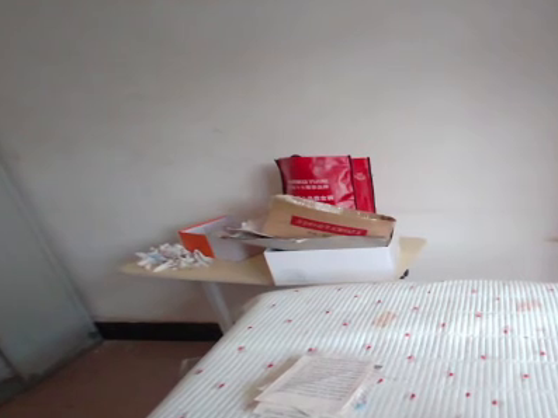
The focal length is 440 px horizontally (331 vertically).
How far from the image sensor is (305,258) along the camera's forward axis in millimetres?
1024

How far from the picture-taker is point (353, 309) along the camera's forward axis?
2.327 ft

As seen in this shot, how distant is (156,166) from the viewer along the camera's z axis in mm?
1711

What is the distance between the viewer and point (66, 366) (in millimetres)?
1992

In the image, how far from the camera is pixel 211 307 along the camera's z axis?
5.241ft

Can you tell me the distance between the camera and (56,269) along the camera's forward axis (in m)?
1.993

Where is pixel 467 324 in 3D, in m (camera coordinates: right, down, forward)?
(0.270, 0.224, 0.592)

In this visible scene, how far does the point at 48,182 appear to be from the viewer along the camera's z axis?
190.0 centimetres

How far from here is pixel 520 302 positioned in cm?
61.7

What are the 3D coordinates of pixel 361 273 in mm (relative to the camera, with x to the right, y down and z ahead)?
(183, 195, 1004)

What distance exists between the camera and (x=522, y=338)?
0.524 m
